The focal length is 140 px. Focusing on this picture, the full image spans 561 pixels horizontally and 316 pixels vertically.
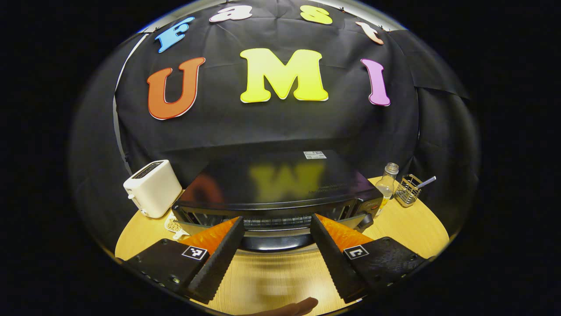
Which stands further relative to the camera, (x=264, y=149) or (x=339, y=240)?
(x=264, y=149)

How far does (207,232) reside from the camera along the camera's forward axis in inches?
3.88

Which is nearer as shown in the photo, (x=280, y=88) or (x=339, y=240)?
(x=339, y=240)

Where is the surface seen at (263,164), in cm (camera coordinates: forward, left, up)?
(29.1, 3.2, -0.8)

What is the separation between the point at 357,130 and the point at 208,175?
590mm

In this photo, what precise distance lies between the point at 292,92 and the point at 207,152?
16.86 inches

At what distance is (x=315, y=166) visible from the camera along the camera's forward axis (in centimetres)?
26.5

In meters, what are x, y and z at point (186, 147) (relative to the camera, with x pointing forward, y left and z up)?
(0.490, 0.386, 0.066)

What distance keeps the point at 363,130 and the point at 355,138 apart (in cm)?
6.2

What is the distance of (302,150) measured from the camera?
54.9cm

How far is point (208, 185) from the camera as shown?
218 millimetres

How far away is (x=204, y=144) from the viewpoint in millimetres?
501

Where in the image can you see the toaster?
[152,188]

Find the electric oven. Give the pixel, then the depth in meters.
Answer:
(280, 193), 0.192 meters

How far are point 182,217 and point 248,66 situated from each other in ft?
1.86

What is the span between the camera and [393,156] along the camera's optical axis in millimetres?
582

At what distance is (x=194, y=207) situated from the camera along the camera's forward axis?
0.16 meters

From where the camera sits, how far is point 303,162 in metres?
0.29

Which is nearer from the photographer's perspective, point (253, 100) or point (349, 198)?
point (349, 198)
